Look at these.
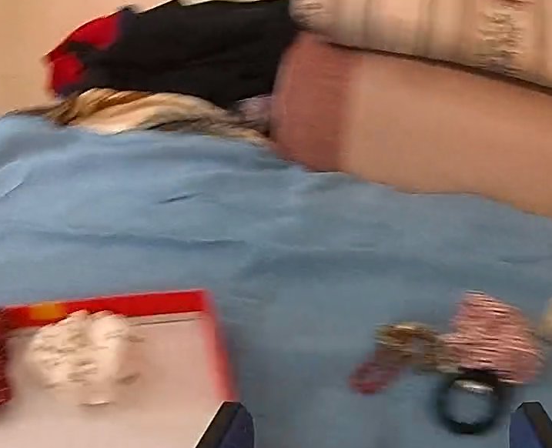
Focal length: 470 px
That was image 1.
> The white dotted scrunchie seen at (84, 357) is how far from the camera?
0.288 meters
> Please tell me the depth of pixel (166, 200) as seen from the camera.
0.552 meters
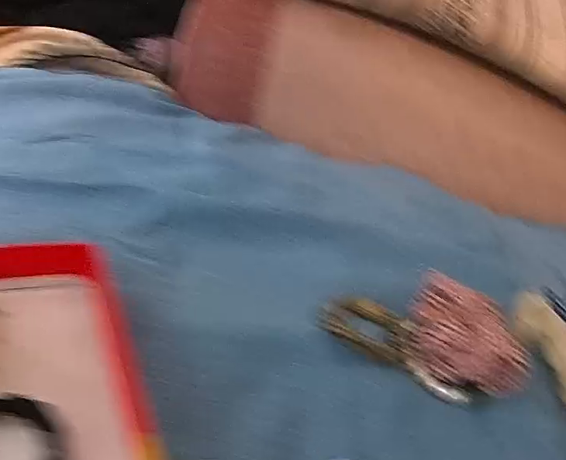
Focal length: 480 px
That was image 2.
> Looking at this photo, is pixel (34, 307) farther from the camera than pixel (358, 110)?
no
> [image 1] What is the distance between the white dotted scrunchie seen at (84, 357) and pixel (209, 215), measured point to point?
0.263 meters
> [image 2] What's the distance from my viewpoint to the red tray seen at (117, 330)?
0.203 meters
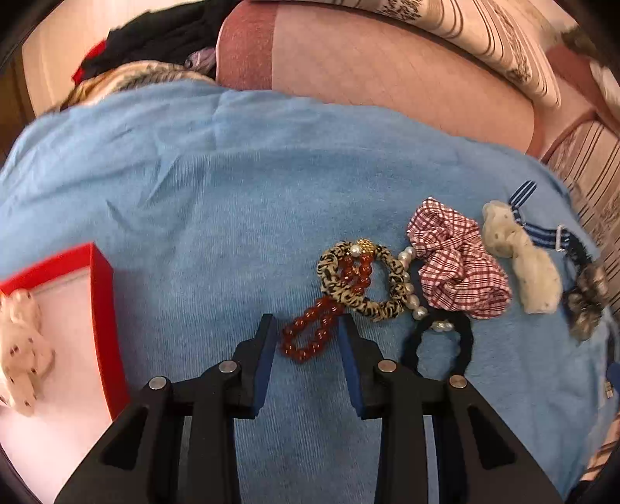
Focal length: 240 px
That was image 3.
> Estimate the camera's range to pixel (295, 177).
0.182 meters
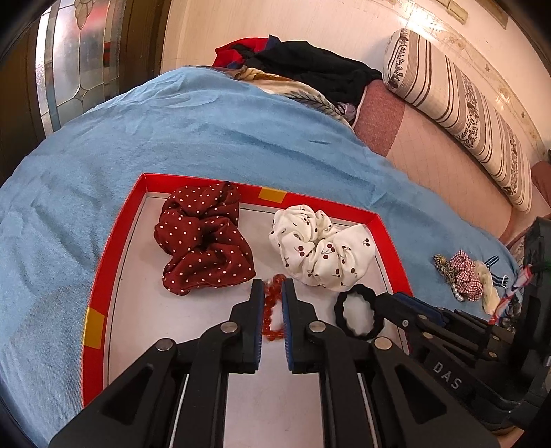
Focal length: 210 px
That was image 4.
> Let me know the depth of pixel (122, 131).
0.241 meters
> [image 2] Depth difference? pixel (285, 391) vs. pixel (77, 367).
0.033 meters
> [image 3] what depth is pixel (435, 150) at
0.260 meters
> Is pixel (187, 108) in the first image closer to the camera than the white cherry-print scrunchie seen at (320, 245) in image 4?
no
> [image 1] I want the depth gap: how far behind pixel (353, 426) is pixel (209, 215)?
0.224 meters
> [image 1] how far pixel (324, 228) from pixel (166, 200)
0.190 meters
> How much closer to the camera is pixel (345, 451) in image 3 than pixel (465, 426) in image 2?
0.162 meters
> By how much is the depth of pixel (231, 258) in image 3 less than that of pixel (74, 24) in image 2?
0.400 meters
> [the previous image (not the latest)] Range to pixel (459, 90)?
0.296 meters
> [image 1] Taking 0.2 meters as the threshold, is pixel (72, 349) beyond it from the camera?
yes
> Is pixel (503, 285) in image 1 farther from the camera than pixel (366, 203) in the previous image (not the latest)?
yes
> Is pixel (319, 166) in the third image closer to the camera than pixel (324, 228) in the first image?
yes
